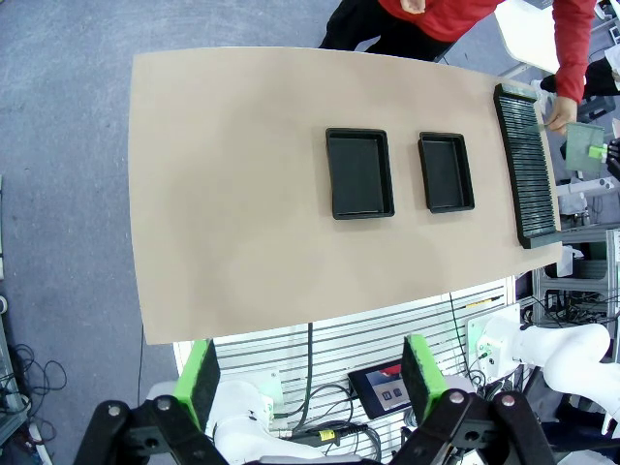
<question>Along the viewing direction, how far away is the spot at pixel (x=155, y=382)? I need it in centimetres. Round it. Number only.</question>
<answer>139</answer>
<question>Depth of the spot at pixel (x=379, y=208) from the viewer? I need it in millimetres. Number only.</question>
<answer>745</answer>
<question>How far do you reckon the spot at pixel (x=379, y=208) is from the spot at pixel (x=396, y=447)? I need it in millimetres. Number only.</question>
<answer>725</answer>
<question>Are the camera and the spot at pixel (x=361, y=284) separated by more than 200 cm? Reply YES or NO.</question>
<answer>NO.</answer>
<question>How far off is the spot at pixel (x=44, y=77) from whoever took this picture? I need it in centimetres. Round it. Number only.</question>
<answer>123</answer>
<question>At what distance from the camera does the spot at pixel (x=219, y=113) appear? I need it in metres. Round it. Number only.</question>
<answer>0.65</answer>
